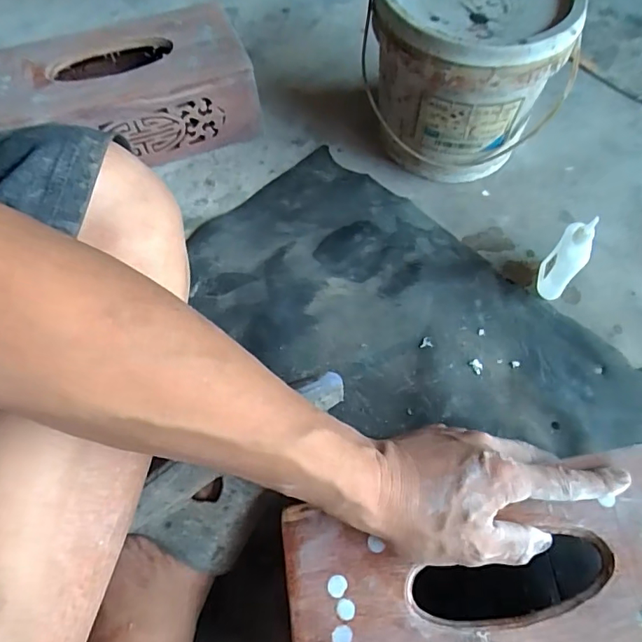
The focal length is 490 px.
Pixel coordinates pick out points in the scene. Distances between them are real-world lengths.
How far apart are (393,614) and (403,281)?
0.953ft

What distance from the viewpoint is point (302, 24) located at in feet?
2.26

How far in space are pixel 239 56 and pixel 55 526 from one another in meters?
0.45

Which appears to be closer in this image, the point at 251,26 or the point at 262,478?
the point at 262,478

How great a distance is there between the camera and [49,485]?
258 mm

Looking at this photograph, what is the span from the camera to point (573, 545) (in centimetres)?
38.9

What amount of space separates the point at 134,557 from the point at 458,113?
17.72 inches

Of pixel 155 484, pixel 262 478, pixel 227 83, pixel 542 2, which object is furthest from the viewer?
pixel 227 83

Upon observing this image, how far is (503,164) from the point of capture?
547mm

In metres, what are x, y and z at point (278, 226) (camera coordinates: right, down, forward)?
(-0.045, -0.102, 0.528)

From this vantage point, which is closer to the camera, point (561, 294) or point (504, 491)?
point (504, 491)

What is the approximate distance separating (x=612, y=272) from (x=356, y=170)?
0.30 m

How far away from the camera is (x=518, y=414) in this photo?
43.0cm

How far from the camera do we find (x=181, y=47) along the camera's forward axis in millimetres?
513

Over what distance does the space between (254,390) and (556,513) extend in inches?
8.39

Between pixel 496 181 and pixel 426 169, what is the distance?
86 mm

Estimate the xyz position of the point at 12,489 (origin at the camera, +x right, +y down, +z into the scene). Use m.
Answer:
(-0.149, 0.081, 0.253)

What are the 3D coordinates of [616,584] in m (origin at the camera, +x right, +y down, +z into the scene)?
(0.177, 0.158, 0.291)

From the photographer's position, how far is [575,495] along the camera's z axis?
0.977 ft

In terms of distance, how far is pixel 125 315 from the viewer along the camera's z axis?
201mm

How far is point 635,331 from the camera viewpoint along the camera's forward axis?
0.47 metres

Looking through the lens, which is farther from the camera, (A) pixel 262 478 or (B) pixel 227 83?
(B) pixel 227 83

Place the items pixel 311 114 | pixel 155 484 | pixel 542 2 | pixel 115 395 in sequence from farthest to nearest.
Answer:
pixel 311 114 → pixel 542 2 → pixel 155 484 → pixel 115 395
